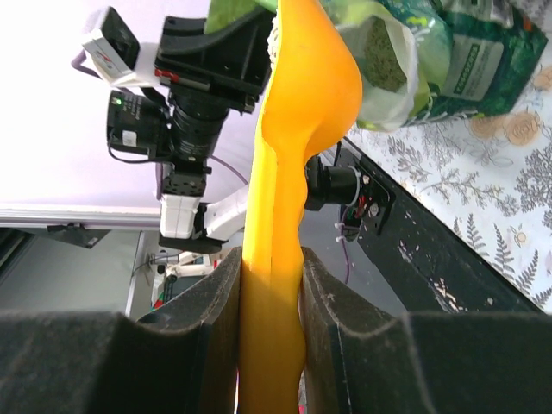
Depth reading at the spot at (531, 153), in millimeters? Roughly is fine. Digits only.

269

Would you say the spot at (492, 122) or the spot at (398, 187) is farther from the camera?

spot at (398, 187)

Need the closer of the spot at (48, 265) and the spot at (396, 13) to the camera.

spot at (396, 13)

